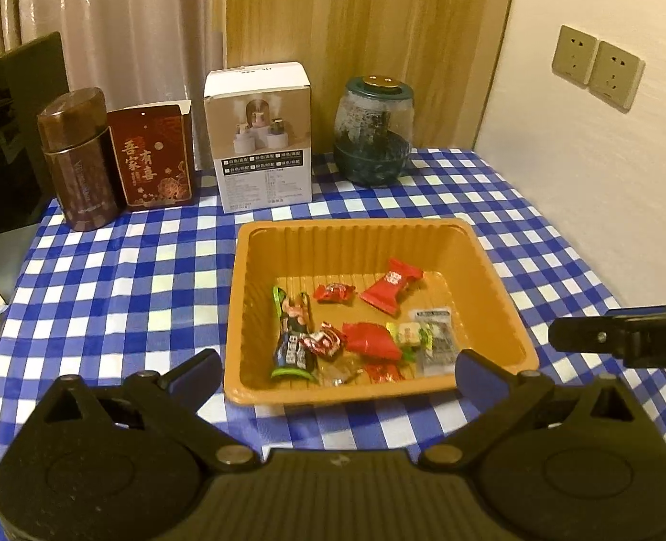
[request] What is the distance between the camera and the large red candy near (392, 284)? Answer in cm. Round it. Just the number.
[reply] 40
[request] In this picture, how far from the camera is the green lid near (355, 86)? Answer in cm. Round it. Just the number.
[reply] 48
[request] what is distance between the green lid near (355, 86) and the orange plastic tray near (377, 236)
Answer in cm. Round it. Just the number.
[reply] 25
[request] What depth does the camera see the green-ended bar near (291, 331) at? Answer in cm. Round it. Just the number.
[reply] 35
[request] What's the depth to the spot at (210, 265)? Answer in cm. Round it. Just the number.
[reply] 43
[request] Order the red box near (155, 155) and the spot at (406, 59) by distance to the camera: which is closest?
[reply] red box near (155, 155)
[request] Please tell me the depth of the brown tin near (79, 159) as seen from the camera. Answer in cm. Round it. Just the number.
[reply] 38
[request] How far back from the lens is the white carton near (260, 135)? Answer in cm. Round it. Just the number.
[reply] 43
